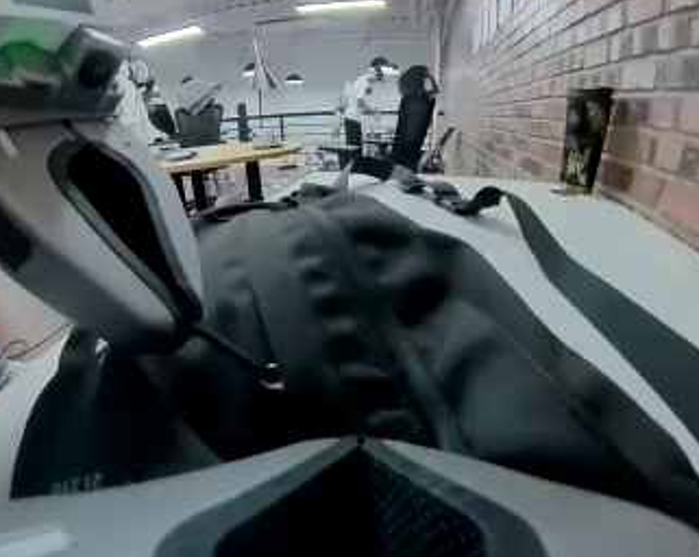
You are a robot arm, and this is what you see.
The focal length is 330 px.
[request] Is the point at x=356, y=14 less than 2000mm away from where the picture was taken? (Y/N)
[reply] N
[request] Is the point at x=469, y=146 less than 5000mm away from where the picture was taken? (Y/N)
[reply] Y
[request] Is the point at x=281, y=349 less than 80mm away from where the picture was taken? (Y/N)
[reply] N
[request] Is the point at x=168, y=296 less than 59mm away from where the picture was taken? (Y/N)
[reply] N
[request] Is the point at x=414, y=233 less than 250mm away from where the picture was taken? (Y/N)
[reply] Y
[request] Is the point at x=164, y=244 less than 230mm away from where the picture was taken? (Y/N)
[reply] Y
